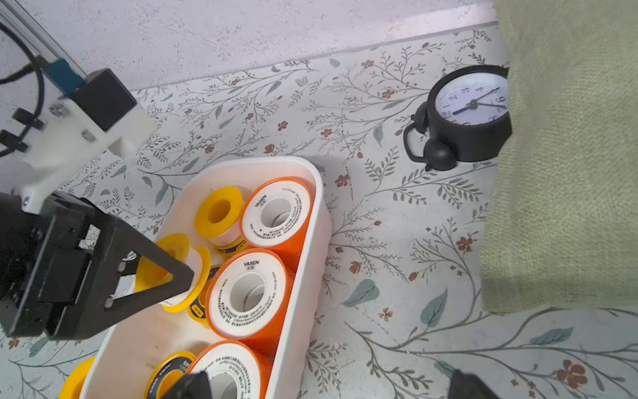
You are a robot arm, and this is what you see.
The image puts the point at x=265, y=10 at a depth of 54 cm.
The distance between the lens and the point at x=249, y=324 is 24 cm.
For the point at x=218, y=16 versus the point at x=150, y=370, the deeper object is the point at x=218, y=16.
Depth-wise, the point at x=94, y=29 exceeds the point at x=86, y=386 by 40 cm.
